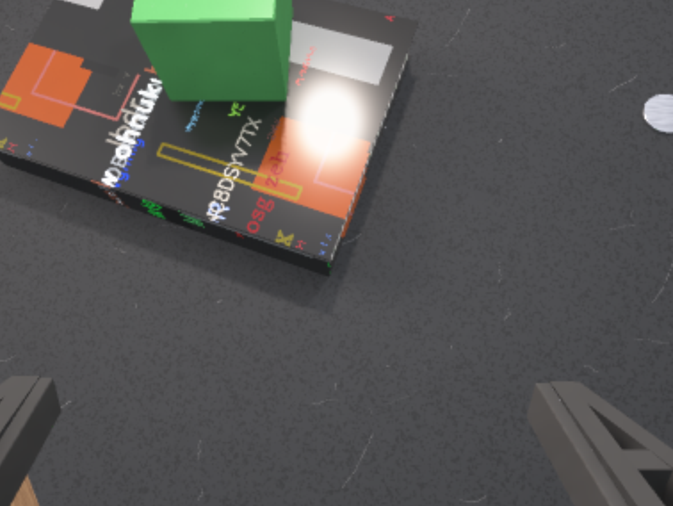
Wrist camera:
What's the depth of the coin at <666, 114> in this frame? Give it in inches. 12.5 inches
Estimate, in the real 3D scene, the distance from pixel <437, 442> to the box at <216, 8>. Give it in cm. 22.5 centimeters
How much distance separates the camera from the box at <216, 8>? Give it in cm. 23.2 centimeters
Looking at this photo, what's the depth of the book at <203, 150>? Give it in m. 0.281 meters
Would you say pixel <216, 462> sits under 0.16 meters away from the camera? No
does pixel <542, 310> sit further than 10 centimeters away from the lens Yes
